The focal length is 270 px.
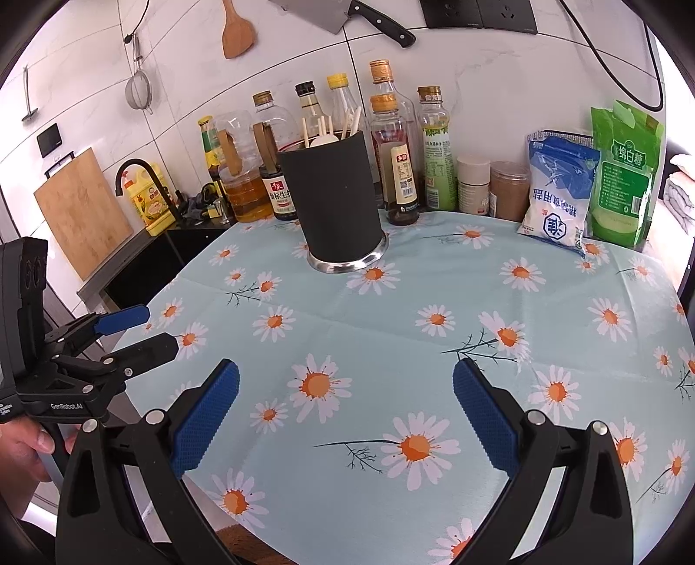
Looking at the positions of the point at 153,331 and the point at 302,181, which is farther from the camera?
the point at 153,331

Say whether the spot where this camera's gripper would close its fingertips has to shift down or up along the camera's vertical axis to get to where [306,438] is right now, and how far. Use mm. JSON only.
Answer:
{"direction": "down", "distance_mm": 88}

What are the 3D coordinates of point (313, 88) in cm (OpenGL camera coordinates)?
(-5.2, 33.6, -35.3)

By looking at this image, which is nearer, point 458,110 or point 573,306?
point 573,306

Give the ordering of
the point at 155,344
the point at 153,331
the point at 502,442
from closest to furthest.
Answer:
1. the point at 502,442
2. the point at 155,344
3. the point at 153,331

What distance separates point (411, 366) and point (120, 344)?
1.571ft

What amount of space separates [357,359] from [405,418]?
0.07 m

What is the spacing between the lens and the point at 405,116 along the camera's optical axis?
32.4 centimetres

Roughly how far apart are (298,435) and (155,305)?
0.38 metres

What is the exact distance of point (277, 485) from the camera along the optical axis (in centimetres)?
16.7

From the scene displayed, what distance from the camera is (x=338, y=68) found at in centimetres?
34.7

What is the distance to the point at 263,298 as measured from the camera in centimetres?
34.3

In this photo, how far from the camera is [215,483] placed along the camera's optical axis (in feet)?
0.56

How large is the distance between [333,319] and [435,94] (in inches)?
13.13

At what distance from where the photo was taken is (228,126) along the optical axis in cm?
42.3

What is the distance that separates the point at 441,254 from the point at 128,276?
88.5cm

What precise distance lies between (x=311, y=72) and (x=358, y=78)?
0.10m

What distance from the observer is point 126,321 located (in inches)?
7.30

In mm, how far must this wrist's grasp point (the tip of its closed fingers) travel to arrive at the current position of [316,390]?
118

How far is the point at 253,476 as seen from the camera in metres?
0.17

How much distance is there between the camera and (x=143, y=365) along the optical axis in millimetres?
120

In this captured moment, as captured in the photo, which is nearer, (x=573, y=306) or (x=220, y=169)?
(x=573, y=306)

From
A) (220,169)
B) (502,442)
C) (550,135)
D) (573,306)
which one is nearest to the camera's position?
(502,442)

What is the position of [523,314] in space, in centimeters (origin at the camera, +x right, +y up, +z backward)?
(18.6, -2.6, -23.1)

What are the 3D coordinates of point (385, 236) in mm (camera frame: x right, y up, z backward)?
(61, 77, -383)

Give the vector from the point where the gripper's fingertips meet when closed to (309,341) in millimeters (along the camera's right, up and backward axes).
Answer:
(-38, -19, -144)

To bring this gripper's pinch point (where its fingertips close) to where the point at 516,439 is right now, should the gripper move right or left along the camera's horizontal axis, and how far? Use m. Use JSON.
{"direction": "right", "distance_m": 0.049}
